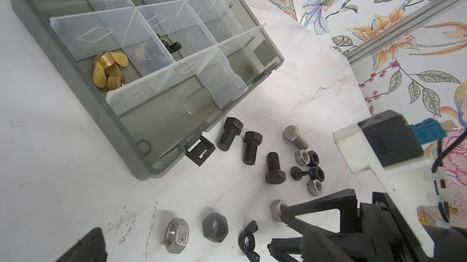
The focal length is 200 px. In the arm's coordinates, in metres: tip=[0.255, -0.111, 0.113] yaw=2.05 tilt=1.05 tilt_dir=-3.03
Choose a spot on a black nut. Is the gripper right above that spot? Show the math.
Black nut: at (216, 228)
Going straight down, the gripper lands at: (137, 239)
Gap right in the picture: about 0.077 m
Gap up in the picture: about 0.007 m
Picture right, in the arm's axes = (cos(yaw), sin(yaw)) = (cos(2.05), sin(2.05)) = (-0.461, 0.887)
Picture up, in the arm's axes = (-sin(yaw), cos(yaw)) = (-0.887, -0.461)
Move = gap right * picture right + gap up * picture up = 0.077 * (-0.461, 0.887) + 0.007 * (-0.887, -0.461) = (-0.042, 0.065) m
New position = tip + move = (0.255, -0.111) + (-0.042, 0.065) = (0.213, -0.046) m
Length of the move = sqrt((-0.042)^2 + 0.065^2) = 0.077 m
Lined up (within 0.02 m)? 0.077 >= 0.02, so no
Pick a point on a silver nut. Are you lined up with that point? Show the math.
Silver nut: at (178, 228)
Going straight down, the gripper lands at: (137, 239)
Gap right in the picture: about 0.027 m
Gap up in the picture: about 0.007 m
Picture right, in the arm's axes = (cos(yaw), sin(yaw)) = (cos(2.05), sin(2.05)) = (-0.461, 0.887)
Picture up, in the arm's axes = (-sin(yaw), cos(yaw)) = (-0.887, -0.461)
Move = gap right * picture right + gap up * picture up = 0.027 * (-0.461, 0.887) + 0.007 * (-0.887, -0.461) = (-0.019, 0.021) m
New position = tip + move = (0.255, -0.111) + (-0.019, 0.021) = (0.236, -0.090) m
Length of the move = sqrt((-0.019)^2 + 0.021^2) = 0.028 m
Lined up (within 0.02 m)? 0.028 >= 0.02, so no
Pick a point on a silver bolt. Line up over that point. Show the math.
Silver bolt: at (291, 135)
Going straight down, the gripper lands at: (137, 239)
Gap right in the picture: about 0.232 m
Gap up in the picture: about 0.140 m
Picture right, in the arm's axes = (cos(yaw), sin(yaw)) = (cos(2.05), sin(2.05)) = (-0.461, 0.887)
Picture up, in the arm's axes = (-sin(yaw), cos(yaw)) = (-0.887, -0.461)
Move = gap right * picture right + gap up * picture up = 0.232 * (-0.461, 0.887) + 0.140 * (-0.887, -0.461) = (-0.231, 0.141) m
New position = tip + move = (0.255, -0.111) + (-0.231, 0.141) = (0.024, 0.030) m
Length of the move = sqrt((-0.231)^2 + 0.141^2) = 0.271 m
Already lined up (within 0.02 m)? 0.271 >= 0.02, so no
